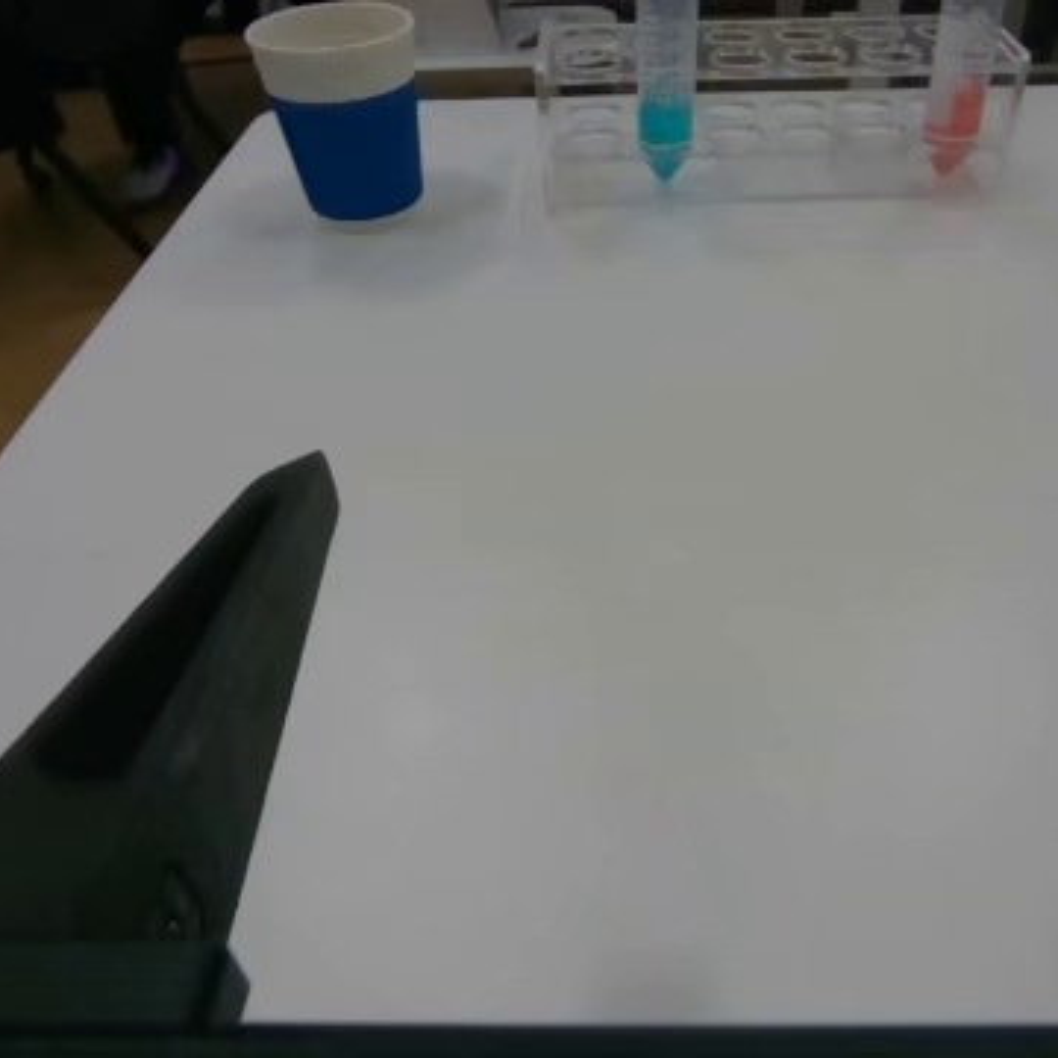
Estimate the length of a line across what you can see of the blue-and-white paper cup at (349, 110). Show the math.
True span ~ 6.4 cm
Opposite edges: (278, 115), (416, 107)
Span in pixels = sqrt((416 - 278)**2 + (115 - 107)**2) = 138 px
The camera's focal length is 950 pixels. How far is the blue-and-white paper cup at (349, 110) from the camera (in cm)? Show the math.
Depth = focal length * true span / span in pixels = 950 * 6.4 / 138 = 44.1 cm
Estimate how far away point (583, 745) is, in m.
0.261
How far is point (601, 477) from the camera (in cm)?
34.3
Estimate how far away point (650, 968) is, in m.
0.218
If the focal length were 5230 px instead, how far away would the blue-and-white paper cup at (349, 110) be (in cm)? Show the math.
Depth = focal length * true span / span in pixels = 5230 * 6.4 / 138 = 242.6 cm
